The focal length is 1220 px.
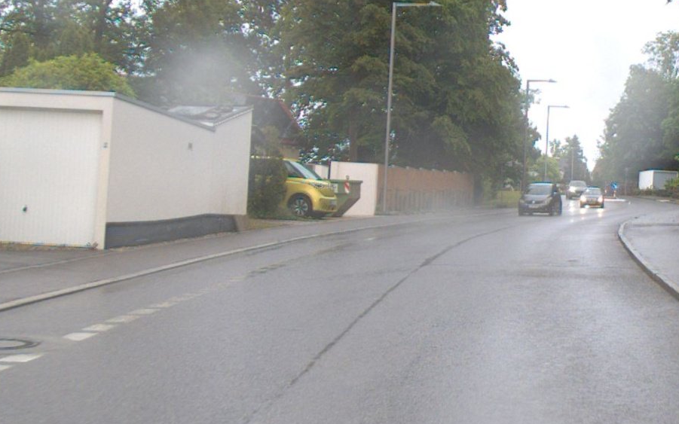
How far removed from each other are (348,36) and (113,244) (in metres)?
40.5

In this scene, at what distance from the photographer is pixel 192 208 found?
26019 mm

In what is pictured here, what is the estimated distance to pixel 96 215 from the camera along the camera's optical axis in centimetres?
2181

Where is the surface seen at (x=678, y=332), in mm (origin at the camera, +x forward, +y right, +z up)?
(12025, 3414, -1169)

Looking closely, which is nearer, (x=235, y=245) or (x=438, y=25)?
(x=235, y=245)

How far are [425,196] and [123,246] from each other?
3538 centimetres

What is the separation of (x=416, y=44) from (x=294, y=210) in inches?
1053

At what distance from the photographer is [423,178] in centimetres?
5654

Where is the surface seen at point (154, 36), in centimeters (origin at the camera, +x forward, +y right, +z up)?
(4975, -733, 670)

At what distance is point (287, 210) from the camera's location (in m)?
37.9

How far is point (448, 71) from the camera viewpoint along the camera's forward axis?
6992 centimetres

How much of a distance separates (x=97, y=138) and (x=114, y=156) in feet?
1.52

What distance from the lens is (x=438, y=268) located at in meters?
19.8

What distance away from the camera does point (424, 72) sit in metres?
60.9

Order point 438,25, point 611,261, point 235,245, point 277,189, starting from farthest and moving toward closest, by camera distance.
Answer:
point 438,25
point 277,189
point 235,245
point 611,261

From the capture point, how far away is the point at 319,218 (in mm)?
37895

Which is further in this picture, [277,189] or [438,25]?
[438,25]

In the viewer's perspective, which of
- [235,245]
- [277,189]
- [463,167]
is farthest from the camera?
[463,167]

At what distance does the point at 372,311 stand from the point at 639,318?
9.86 ft

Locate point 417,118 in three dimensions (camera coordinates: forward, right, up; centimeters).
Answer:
(6906, 444, 504)

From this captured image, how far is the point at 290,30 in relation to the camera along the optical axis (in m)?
72.5

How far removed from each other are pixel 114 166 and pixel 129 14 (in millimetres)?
29661

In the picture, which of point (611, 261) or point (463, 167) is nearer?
point (611, 261)
